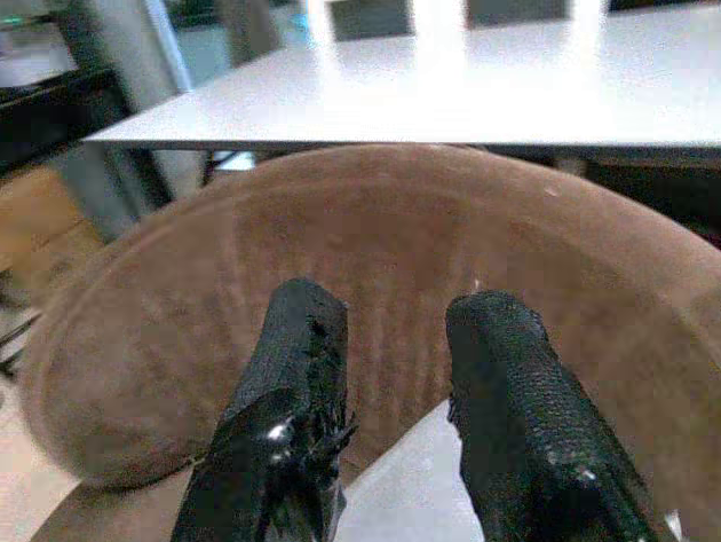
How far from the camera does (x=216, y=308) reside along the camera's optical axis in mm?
530

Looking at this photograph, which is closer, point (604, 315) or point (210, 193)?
point (604, 315)

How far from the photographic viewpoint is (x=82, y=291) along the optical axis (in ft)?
1.732

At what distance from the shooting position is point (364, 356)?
46.5cm

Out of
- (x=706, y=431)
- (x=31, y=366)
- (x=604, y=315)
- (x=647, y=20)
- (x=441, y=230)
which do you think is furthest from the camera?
(x=647, y=20)

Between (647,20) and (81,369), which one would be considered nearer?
(81,369)

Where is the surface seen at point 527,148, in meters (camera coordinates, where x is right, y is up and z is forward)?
(0.189, 0.139, 0.522)

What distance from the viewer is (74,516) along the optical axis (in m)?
0.581

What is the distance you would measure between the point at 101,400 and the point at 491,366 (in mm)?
570

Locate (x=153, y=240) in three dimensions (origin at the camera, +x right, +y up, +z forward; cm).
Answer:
(-24.3, 3.6, 54.3)

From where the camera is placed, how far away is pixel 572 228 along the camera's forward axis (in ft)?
1.225

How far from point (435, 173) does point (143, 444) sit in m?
0.466

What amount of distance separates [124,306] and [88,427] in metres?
0.145

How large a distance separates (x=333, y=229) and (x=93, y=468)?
40.2 centimetres

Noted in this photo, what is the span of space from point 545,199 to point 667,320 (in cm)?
13.4

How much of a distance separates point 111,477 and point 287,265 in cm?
34.2

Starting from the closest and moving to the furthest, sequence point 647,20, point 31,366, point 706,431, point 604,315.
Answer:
1. point 706,431
2. point 604,315
3. point 31,366
4. point 647,20

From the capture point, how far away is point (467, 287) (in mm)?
402

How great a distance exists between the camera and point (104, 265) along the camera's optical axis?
0.541 meters

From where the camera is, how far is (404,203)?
450 millimetres

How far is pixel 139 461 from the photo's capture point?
22.27 inches

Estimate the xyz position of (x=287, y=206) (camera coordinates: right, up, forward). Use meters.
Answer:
(-0.080, 0.070, 0.510)

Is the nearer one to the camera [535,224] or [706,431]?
[706,431]
